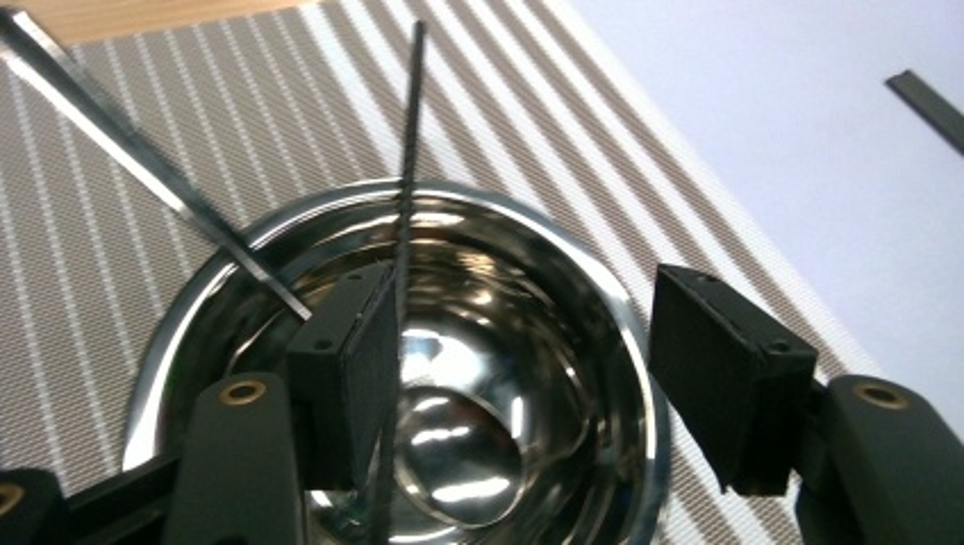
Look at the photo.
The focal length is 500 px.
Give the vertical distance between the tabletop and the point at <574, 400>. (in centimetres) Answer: Approx. 2.6 cm
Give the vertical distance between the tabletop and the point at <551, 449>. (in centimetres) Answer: Approx. 1.8 cm
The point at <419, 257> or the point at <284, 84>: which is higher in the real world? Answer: The point at <419, 257>
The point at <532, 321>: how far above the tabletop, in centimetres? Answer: Approx. 2.7 cm
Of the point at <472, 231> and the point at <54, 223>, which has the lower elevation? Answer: The point at <54, 223>
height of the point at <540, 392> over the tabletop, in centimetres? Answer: Approx. 1.8 cm
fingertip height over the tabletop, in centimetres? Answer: Approx. 8.0 cm
